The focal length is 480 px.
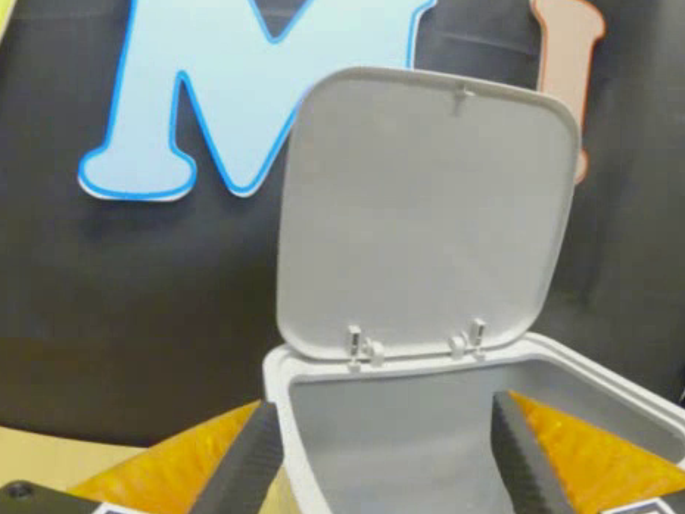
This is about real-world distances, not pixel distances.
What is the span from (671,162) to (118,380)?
90.8cm

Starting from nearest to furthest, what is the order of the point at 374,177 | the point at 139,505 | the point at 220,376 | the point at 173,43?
1. the point at 139,505
2. the point at 374,177
3. the point at 173,43
4. the point at 220,376

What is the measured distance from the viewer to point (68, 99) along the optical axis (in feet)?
1.360

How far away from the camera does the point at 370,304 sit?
31.9 centimetres

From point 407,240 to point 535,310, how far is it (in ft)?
0.450

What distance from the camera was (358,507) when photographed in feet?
1.171

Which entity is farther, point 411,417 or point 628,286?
point 628,286

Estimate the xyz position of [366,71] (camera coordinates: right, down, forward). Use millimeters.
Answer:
(13, -128, 266)

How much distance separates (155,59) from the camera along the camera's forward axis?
0.429 metres

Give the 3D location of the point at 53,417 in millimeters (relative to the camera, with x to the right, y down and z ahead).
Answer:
(-383, 255, 508)

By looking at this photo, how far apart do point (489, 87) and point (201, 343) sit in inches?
17.13

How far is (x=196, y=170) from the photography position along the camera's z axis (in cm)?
48.2

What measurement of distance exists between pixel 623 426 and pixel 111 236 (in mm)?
503

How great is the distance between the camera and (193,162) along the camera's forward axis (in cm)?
47.8

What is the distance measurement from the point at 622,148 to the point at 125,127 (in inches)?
27.45

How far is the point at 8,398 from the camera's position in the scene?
47.9cm

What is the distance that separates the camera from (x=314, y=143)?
27.2 centimetres

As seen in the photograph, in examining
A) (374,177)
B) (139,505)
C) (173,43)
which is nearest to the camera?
(139,505)

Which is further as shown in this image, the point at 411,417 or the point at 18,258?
the point at 18,258

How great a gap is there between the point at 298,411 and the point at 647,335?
670 mm

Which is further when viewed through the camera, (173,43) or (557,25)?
(557,25)

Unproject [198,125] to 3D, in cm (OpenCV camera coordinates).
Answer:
(-15.8, -15.5, 47.1)

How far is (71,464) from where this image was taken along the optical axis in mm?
463
